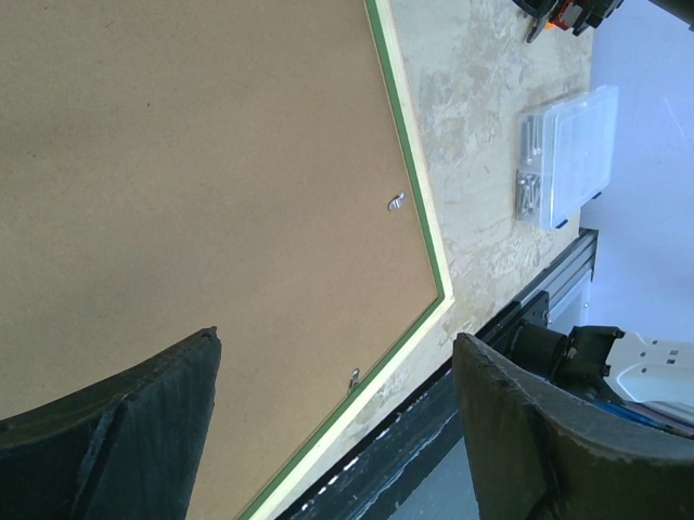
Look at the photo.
How far is the spot at (420,380) from where the picture was taken?
[A] 22.2 cm
[B] 32.7 cm
[C] 48.1 cm
[D] 15.1 cm
C
What depth does the camera see the spot at (191,160) at?
[A] 15.1 cm
[B] 24.8 cm
B
For the log: distance between the spot at (350,147) and the spot at (191,160)?
[A] 11.9 cm
[B] 8.3 cm
A
What distance is the spot at (477,283) from the camera at?
[A] 52.3 cm
[B] 179.5 cm
[C] 96.9 cm
A
Need to know the nearer one: the spot at (350,147) or the spot at (685,179).
[A] the spot at (350,147)
[B] the spot at (685,179)
A
What's farther from the viewpoint: the spot at (207,373) or the spot at (557,478)?
[A] the spot at (557,478)
[B] the spot at (207,373)
B
What's the distance between the spot at (420,380) and the spot at (207,373)?
[A] 199.9 cm
[B] 65.7 cm
[C] 114.6 cm
[D] 37.7 cm
D
